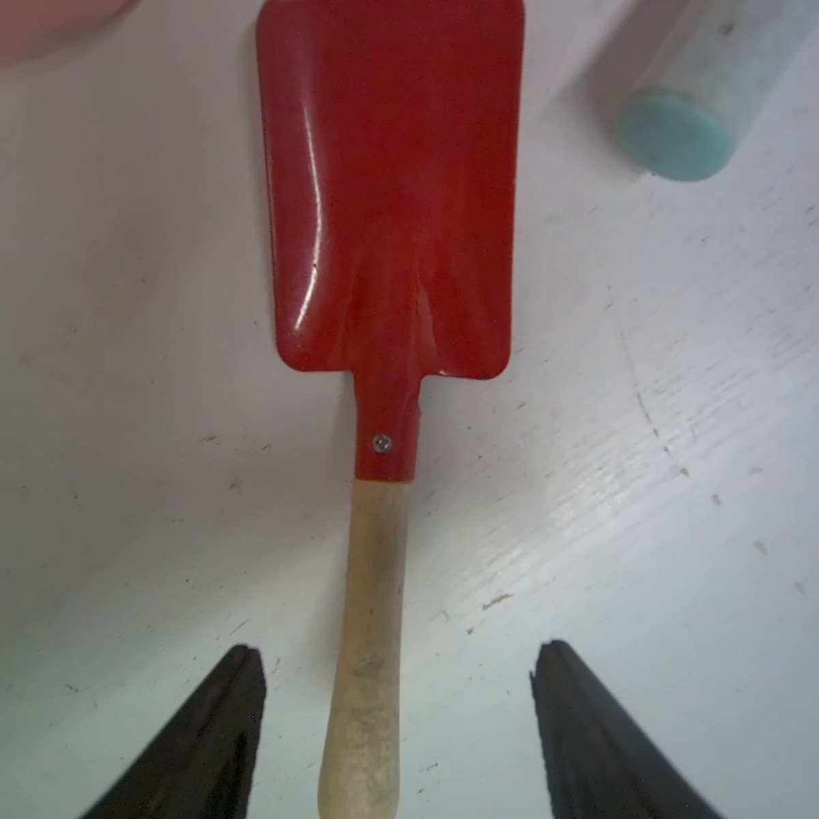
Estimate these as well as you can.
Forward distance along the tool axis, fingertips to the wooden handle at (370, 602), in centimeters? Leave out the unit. 2.6
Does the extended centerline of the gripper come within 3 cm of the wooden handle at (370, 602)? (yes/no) Yes.
